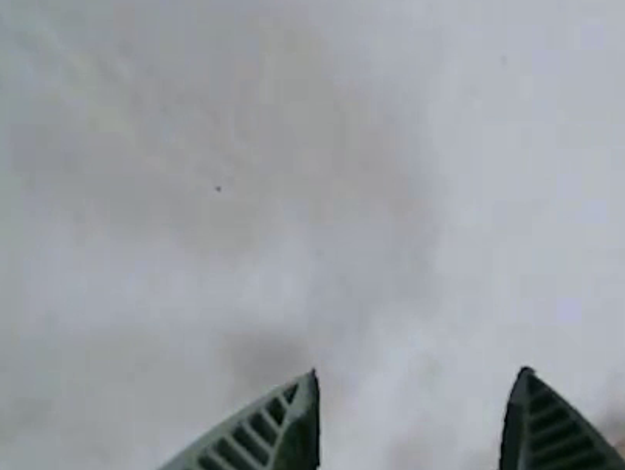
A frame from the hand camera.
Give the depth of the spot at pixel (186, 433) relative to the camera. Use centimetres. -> 15.1cm.
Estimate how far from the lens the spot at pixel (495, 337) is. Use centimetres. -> 14.9cm.
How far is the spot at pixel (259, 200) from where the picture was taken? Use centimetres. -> 14.5cm.
